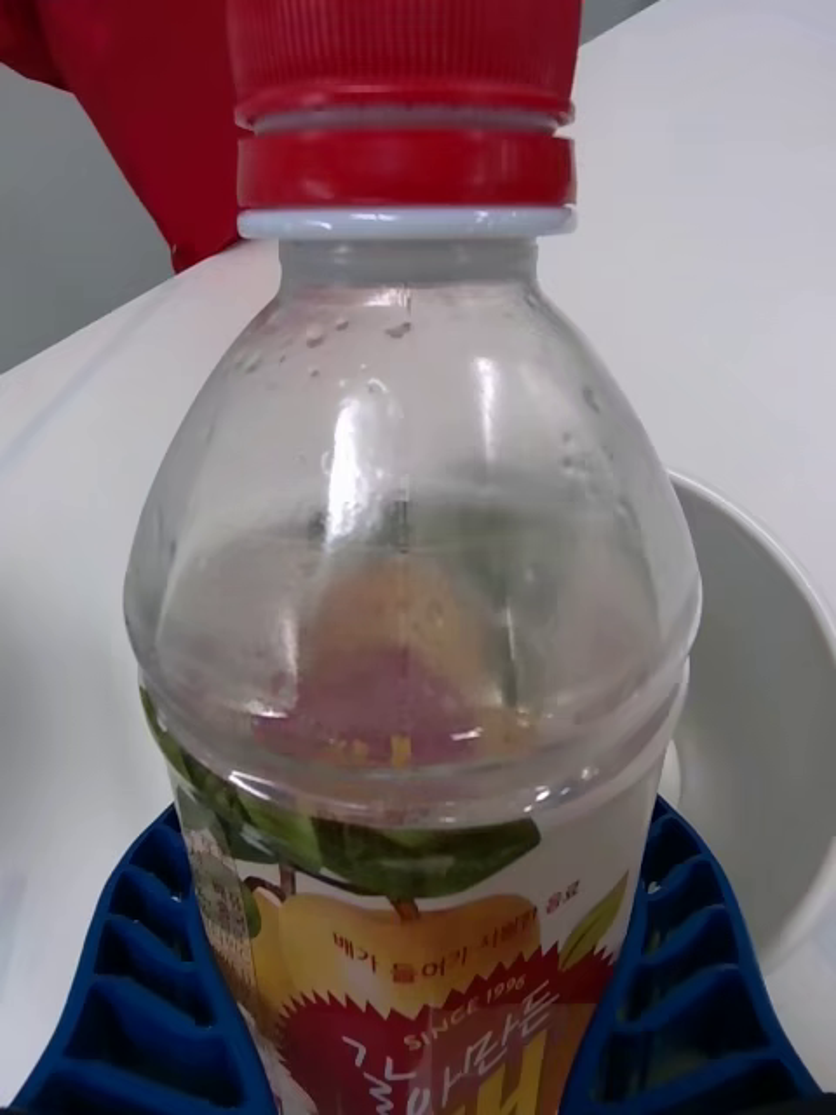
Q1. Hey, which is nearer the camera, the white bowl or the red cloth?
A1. the white bowl

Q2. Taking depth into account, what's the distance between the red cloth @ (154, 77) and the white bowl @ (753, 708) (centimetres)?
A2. ~65.0 centimetres

